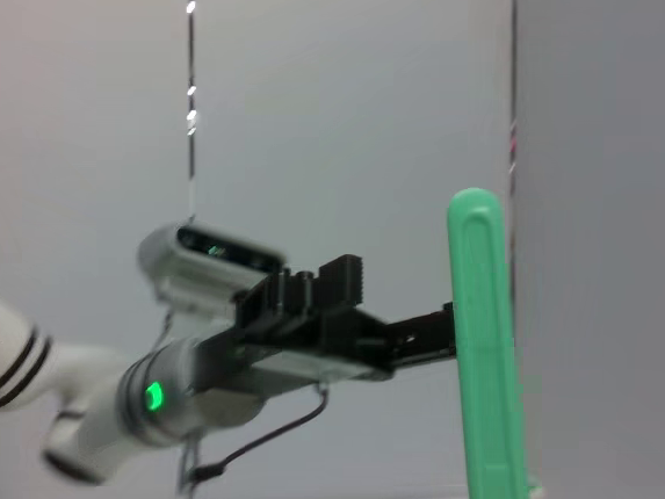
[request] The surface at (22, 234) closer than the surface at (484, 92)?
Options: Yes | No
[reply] Yes
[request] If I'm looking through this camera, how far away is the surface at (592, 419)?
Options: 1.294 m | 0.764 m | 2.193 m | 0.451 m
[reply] 0.764 m
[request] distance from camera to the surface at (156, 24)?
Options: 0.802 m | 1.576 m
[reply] 0.802 m
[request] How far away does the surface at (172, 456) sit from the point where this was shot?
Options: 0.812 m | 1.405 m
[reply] 0.812 m
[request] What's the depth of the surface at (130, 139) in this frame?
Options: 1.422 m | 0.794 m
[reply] 0.794 m
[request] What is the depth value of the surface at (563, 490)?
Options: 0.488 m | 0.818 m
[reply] 0.818 m
